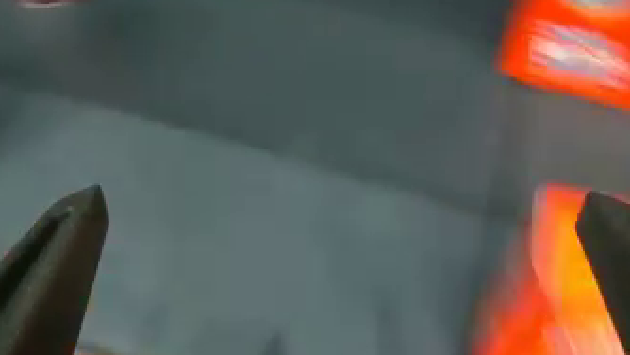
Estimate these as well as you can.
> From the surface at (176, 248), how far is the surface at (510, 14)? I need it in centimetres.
Best guess: 28.8 cm.
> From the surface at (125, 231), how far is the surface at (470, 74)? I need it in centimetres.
Best guess: 23.9 cm.
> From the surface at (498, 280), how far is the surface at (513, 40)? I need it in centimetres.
Best guess: 16.4 cm.
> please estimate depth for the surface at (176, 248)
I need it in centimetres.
Roughly 31.9 cm from the viewpoint.
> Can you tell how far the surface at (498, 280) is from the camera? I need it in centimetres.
I'd say 31.6 cm.
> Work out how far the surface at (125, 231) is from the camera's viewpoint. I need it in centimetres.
About 32.5 cm from the camera.
